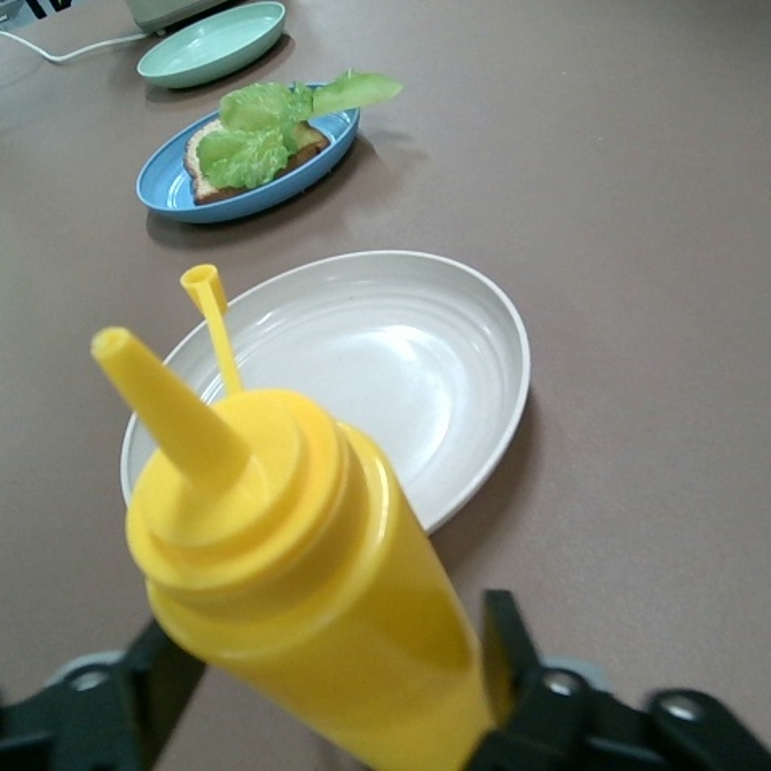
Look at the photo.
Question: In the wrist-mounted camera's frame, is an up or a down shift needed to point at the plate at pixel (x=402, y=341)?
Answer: Up.

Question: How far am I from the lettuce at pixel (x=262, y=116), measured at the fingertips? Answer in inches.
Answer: I'd put it at 17.6 inches.

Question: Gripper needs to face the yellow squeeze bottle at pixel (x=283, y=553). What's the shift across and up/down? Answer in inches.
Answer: Correction is 0.2 inches left and 1.8 inches up.

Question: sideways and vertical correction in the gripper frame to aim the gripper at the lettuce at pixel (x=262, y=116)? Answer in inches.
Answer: Aligning the claw with the lettuce at pixel (x=262, y=116) in the gripper's own frame takes 3.5 inches left and 9.4 inches up.

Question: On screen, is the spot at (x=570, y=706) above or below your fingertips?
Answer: The spot at (x=570, y=706) appears below the fingertips in the shot.

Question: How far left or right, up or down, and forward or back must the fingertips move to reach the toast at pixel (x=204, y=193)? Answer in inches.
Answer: That's 5.1 inches left, 6.8 inches up and 13.4 inches forward.

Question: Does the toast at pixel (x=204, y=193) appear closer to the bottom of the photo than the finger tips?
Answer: No.

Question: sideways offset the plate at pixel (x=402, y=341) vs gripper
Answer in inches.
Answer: Roughly 0.8 inches right for the plate at pixel (x=402, y=341).

